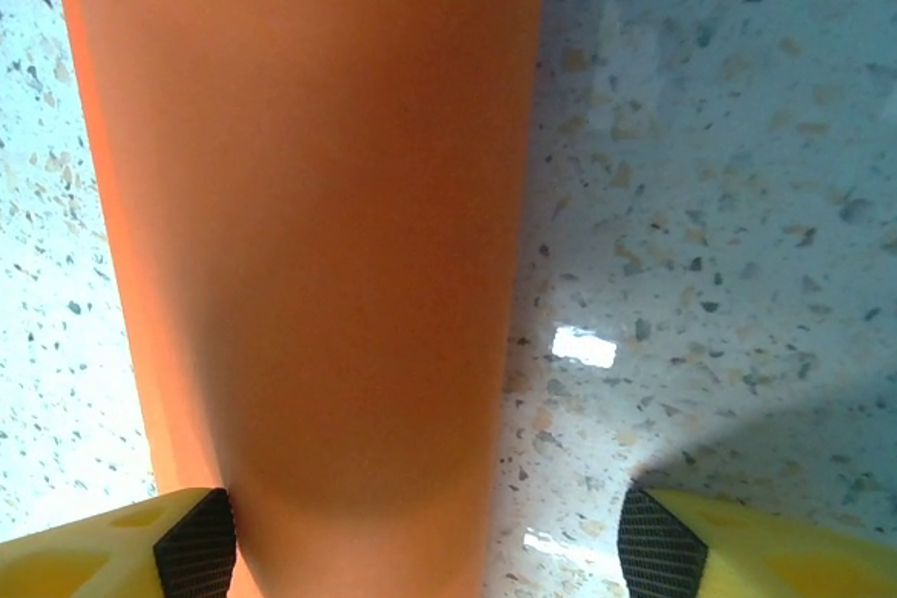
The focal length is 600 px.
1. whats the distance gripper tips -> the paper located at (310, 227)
0.052m
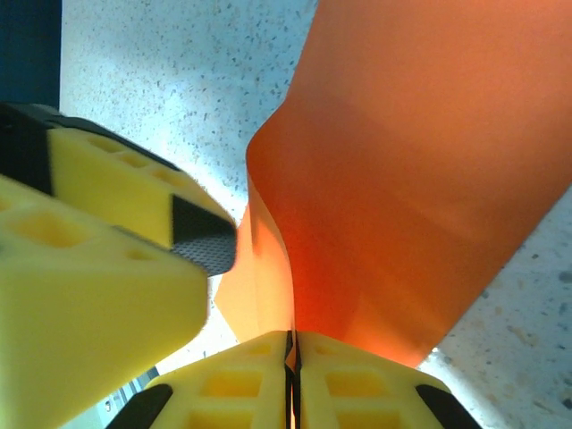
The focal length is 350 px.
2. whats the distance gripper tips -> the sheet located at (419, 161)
0.062m
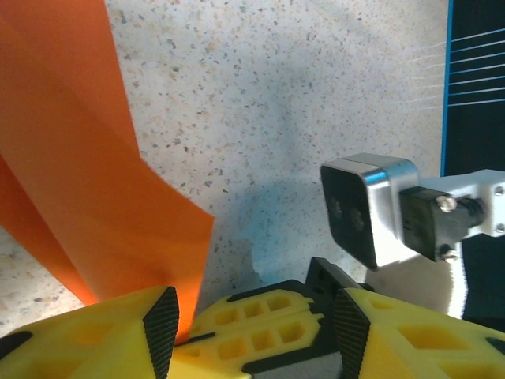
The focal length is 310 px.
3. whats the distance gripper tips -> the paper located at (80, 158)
0.076m
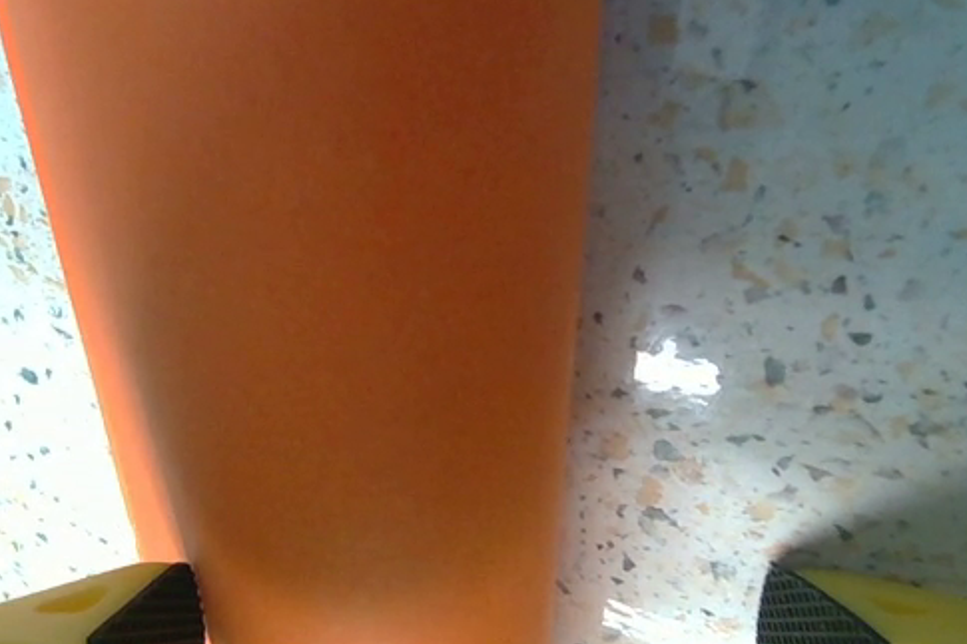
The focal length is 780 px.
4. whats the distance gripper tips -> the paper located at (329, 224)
0.051m
